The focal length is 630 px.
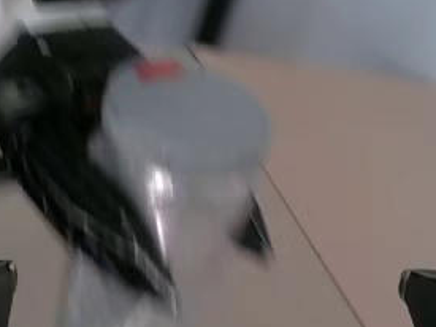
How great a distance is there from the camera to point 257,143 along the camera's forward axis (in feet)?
0.585

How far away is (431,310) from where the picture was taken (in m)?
0.097

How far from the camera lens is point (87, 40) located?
0.212 m

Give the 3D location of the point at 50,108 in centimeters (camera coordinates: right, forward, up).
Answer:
(-5.2, 19.0, 1.7)

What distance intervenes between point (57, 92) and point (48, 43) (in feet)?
0.066

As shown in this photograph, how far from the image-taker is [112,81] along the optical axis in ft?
0.618

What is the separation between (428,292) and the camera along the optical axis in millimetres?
98

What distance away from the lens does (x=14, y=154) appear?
19.0 cm

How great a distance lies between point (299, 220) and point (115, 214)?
1.164ft

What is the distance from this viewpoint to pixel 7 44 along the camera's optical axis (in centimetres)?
20.1

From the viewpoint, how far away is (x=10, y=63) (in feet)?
0.651

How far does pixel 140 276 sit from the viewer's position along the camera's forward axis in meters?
0.167

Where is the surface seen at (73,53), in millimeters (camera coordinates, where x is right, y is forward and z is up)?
(-47, 204, 36)

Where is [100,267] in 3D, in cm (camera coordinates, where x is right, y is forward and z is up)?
(-3.3, 17.0, -2.9)
